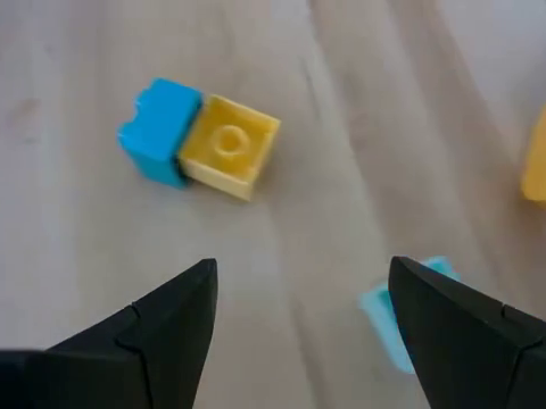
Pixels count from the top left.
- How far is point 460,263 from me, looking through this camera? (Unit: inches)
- It's roughly 6 inches from the lens.
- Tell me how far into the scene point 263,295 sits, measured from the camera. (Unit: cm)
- Maybe 15 centimetres.
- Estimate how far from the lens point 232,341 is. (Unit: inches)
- Looks like 6 inches.
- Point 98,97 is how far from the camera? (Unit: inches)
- It's roughly 7 inches from the lens.
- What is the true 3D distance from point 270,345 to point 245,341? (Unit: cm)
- About 1 centimetre, straight-line.
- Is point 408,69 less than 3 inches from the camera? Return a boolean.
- False
